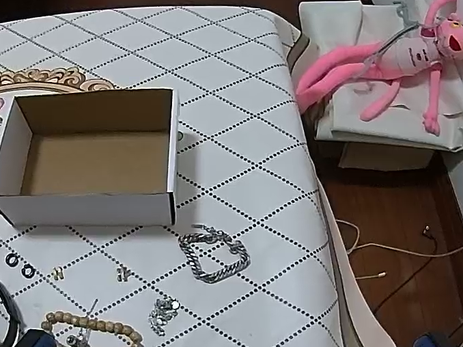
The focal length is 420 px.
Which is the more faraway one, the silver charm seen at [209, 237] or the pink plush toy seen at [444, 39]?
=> the pink plush toy
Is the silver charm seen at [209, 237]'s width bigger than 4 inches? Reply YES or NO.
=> NO
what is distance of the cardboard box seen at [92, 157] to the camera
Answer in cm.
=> 44.3 centimetres
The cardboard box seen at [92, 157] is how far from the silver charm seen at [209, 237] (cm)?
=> 15.9 centimetres
